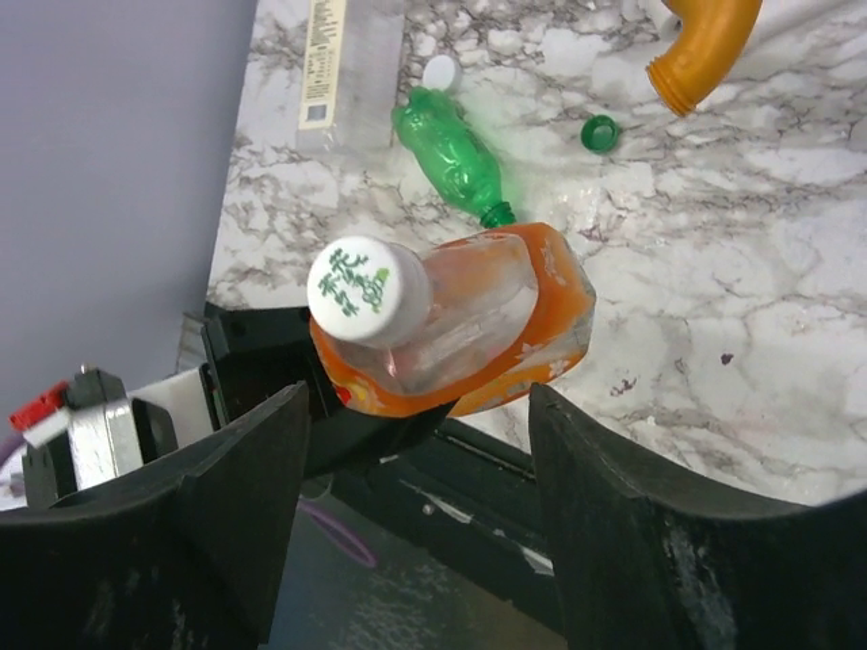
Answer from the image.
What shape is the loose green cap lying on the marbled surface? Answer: Round, like a short cylinder
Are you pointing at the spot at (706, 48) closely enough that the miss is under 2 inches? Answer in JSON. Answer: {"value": false}
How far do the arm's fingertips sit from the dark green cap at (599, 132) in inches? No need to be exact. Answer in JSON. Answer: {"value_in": 15}
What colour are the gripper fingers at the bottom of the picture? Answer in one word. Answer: Black
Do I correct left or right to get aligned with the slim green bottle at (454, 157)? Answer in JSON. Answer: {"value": "right"}
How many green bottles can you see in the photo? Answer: There is one green bottle.
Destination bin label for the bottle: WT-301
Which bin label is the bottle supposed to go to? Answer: The bottle should go to the bin labelled WT-301.
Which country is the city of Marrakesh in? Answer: Marrakesh is in Morocco.
